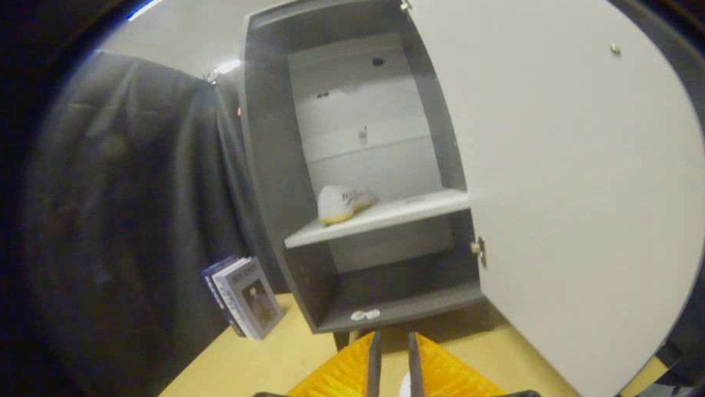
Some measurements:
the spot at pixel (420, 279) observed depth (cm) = 54.2
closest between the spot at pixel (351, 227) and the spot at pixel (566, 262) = spot at pixel (566, 262)
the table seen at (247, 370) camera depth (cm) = 47.5
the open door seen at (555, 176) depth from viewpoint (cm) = 18.0
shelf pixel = (393, 217)
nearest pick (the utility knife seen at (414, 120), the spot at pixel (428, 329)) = Not in this picture
